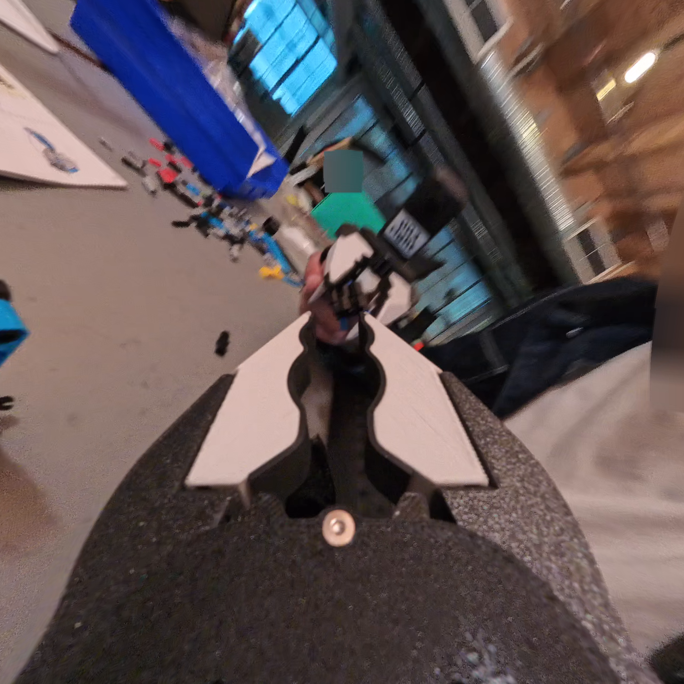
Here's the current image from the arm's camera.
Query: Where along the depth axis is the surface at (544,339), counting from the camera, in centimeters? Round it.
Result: That's 33 cm.
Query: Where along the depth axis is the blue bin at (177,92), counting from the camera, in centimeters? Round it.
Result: That's 40 cm.
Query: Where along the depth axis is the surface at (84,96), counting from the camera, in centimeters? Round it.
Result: That's 31 cm.
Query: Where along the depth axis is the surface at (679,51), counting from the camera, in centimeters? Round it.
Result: That's 211 cm.
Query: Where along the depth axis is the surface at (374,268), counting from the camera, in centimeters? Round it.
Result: That's 28 cm.
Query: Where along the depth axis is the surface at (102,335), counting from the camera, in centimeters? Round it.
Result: That's 16 cm.
